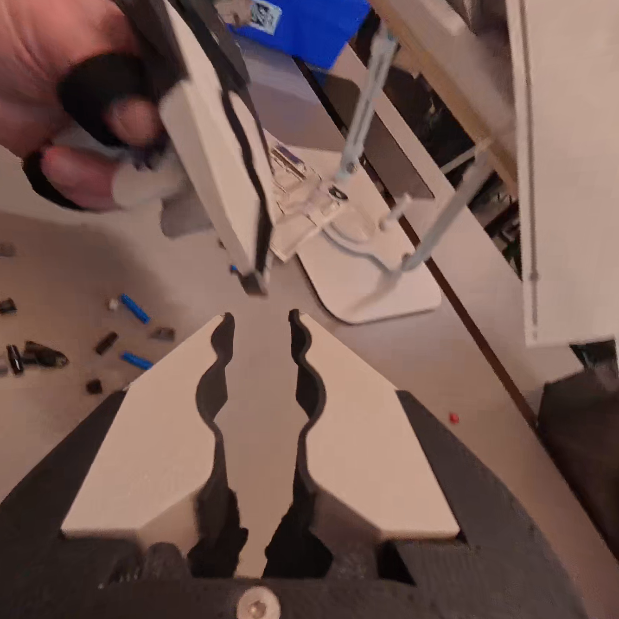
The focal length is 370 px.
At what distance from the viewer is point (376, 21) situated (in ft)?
5.070

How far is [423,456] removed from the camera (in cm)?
7.7

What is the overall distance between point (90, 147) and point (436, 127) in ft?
6.499

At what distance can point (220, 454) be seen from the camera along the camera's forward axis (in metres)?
0.072

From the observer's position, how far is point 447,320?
1.383ft

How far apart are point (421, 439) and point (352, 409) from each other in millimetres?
16

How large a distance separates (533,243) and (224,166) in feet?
0.572

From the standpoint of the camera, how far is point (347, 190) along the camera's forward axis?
0.455 m

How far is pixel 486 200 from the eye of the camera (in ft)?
6.756

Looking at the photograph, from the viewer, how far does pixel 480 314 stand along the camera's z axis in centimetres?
45.9

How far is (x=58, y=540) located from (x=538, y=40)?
27.2 cm

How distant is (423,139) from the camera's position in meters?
1.937

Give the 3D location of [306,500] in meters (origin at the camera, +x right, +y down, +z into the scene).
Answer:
(-0.001, 0.039, 0.071)

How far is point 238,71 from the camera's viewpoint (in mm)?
193

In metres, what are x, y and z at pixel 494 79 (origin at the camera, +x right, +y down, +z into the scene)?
(0.101, -0.127, 0.244)

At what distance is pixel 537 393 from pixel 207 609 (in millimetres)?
464

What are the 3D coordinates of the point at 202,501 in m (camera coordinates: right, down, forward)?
(-0.020, 0.036, 0.063)
